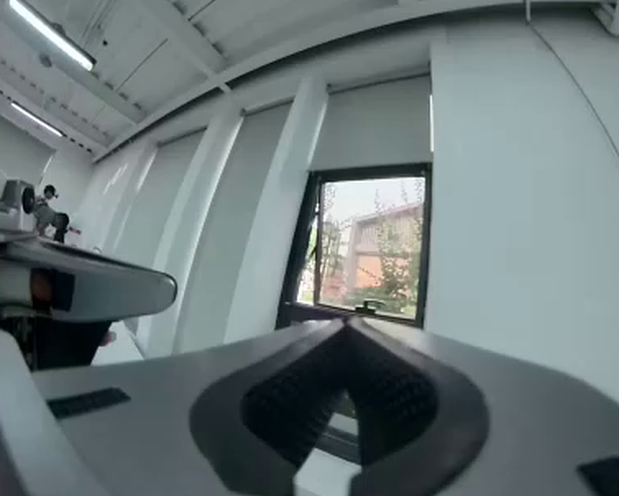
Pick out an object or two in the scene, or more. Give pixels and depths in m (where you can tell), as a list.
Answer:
- dark-framed window [368,247]
- pale roller blind [380,122]: 1.232 m

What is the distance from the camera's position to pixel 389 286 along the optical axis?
1252mm

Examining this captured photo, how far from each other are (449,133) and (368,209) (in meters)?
0.645

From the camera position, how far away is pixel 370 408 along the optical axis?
0.318ft

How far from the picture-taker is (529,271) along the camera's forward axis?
1.869 feet

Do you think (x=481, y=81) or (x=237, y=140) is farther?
(x=237, y=140)

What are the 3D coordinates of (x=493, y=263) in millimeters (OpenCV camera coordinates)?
(552, 69, 636)

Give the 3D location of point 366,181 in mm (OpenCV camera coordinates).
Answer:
(331, -383, 1371)

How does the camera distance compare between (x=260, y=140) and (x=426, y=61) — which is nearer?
(x=426, y=61)

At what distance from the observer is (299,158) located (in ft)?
4.424

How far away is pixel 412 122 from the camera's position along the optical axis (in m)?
1.120

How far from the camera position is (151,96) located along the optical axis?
96.43 inches

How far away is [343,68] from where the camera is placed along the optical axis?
1.331 m

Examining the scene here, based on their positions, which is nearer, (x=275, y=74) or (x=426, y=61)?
(x=426, y=61)

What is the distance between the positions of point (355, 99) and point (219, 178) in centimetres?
121.6

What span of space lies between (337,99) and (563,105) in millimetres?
1318

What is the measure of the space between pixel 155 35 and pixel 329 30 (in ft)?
5.495

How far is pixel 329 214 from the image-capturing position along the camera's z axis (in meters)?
1.497
